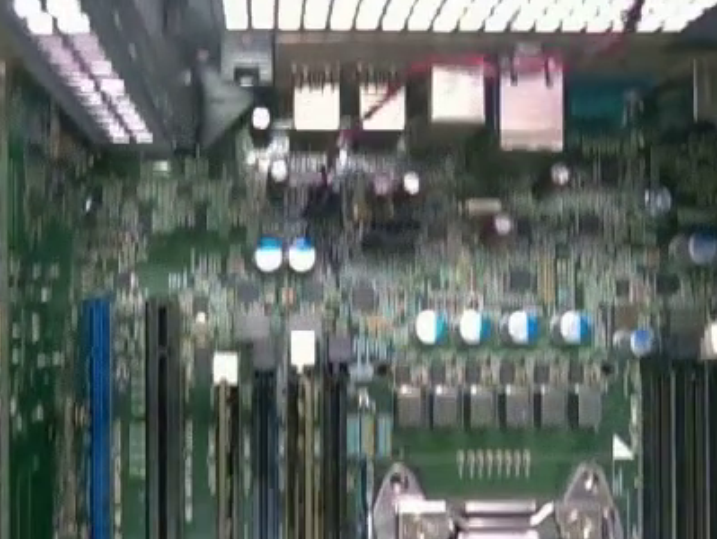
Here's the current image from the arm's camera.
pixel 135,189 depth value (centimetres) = 20.5
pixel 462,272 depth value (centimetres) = 21.4
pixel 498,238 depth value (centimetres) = 21.5
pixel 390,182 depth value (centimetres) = 20.3
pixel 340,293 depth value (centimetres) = 20.9
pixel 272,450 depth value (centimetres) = 20.0
